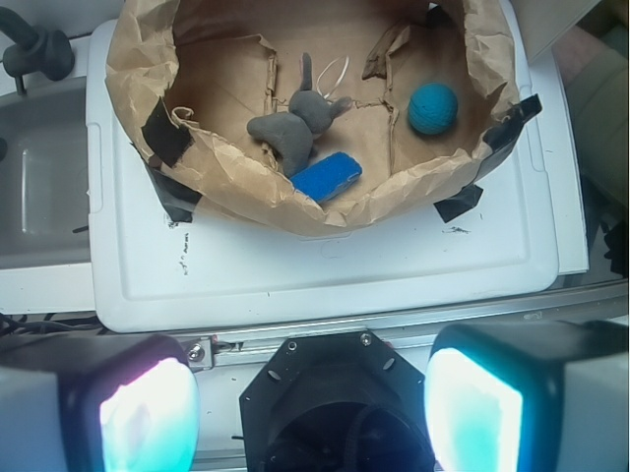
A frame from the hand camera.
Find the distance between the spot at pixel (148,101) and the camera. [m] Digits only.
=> 0.172
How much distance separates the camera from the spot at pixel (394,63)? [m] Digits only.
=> 0.277
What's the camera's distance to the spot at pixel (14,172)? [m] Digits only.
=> 0.320
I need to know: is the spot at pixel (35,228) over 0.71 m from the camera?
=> no
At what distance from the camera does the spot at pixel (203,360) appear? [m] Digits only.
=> 0.271
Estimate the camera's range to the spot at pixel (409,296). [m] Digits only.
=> 0.274
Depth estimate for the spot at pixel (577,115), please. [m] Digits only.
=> 0.301
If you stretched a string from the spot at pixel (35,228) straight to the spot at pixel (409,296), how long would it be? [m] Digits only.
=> 0.367
